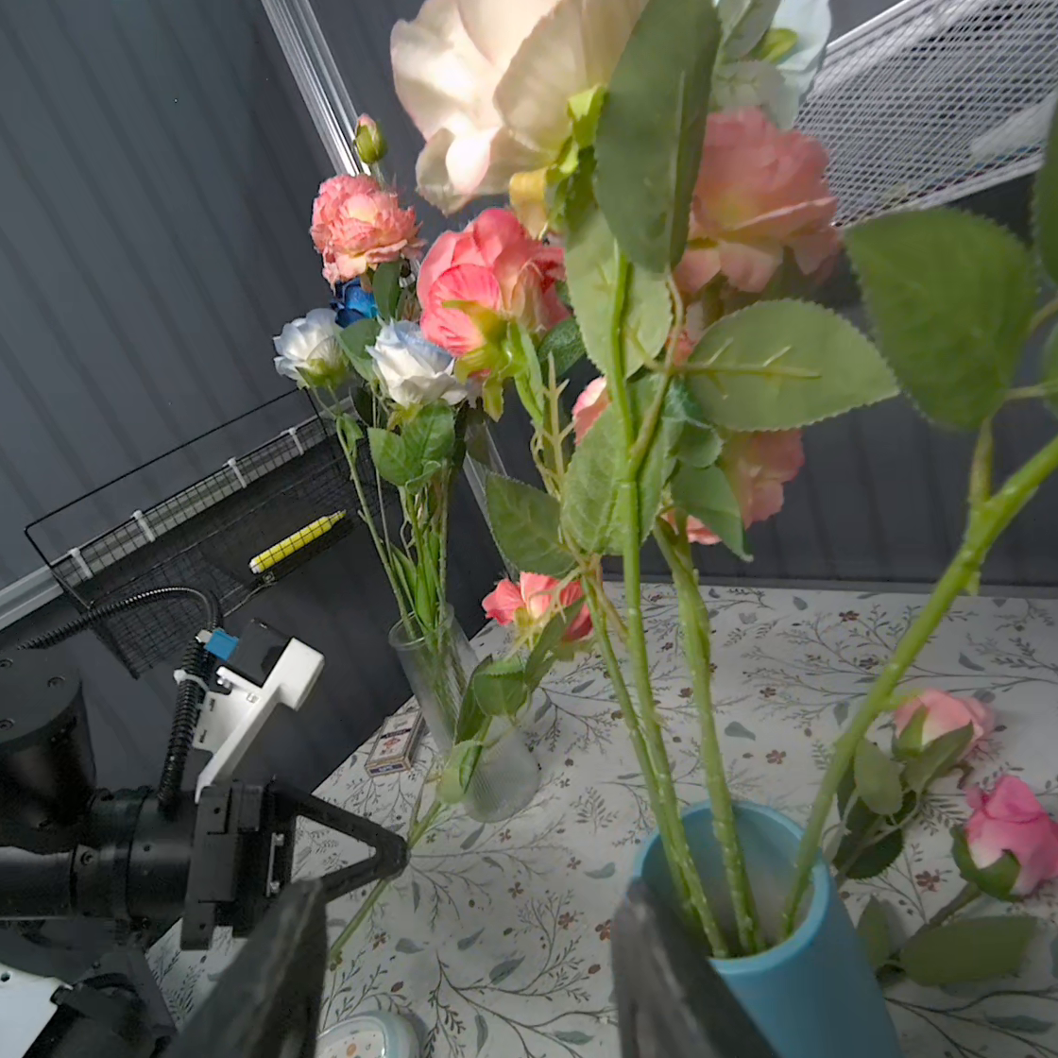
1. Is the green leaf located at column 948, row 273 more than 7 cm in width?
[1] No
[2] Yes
1
